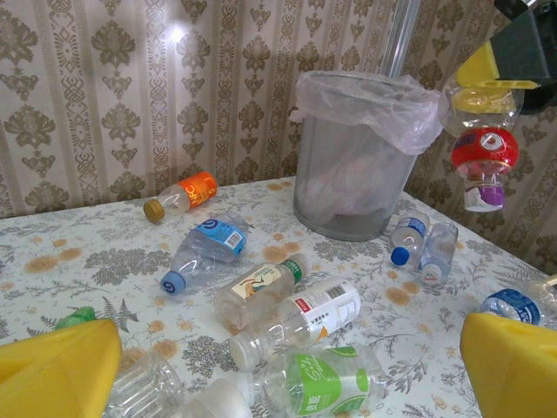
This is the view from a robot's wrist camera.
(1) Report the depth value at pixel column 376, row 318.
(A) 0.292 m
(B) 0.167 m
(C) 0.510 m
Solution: (C) 0.510 m
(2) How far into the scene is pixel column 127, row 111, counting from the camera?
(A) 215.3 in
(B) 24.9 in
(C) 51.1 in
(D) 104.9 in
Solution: (B) 24.9 in
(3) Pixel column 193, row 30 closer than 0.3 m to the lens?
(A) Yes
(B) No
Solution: (B) No
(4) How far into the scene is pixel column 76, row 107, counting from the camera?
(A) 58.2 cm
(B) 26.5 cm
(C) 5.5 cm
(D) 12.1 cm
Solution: (A) 58.2 cm
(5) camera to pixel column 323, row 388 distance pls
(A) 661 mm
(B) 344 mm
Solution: (B) 344 mm
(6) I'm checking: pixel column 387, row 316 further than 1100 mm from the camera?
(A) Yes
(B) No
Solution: (B) No
